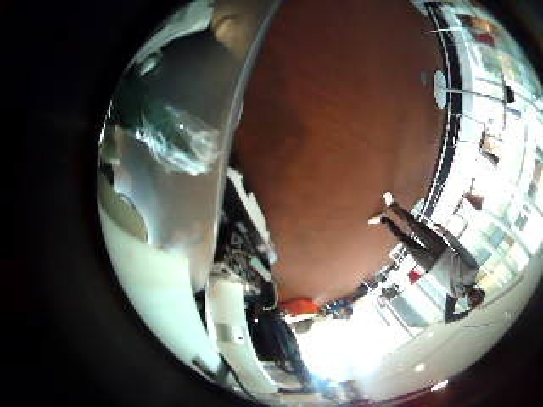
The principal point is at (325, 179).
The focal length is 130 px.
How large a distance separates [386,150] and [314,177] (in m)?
0.815

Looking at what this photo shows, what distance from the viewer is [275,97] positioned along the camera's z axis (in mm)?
700

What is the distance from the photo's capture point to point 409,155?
1.472 m

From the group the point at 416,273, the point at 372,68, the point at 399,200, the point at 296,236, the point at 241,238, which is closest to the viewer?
the point at 241,238

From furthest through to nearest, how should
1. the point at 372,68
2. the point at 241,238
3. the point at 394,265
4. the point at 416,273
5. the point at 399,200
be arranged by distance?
the point at 394,265
the point at 416,273
the point at 399,200
the point at 372,68
the point at 241,238

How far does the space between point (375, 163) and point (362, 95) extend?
0.676m

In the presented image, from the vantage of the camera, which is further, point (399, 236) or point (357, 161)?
point (399, 236)

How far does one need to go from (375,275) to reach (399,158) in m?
4.205

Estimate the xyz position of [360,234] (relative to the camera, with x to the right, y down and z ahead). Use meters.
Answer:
(0.508, 0.819, 1.743)

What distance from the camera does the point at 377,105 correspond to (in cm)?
100.8

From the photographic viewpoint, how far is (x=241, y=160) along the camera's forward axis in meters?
0.765

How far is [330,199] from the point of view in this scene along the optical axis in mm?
1216

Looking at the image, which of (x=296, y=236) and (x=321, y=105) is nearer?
(x=321, y=105)

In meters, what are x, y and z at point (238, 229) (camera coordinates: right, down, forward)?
(-0.471, 0.272, 0.570)

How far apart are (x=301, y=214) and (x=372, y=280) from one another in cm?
454.9

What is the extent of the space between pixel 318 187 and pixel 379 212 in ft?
3.563

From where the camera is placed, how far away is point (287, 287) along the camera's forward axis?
1701mm

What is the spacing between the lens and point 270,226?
3.504ft

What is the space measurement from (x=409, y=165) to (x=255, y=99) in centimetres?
187.2

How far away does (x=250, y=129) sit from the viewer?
71.8 centimetres

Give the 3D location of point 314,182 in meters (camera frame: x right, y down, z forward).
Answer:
(-0.095, 0.027, 1.073)

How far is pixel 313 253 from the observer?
4.871 feet

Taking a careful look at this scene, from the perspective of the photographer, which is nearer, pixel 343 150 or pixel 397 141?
pixel 343 150
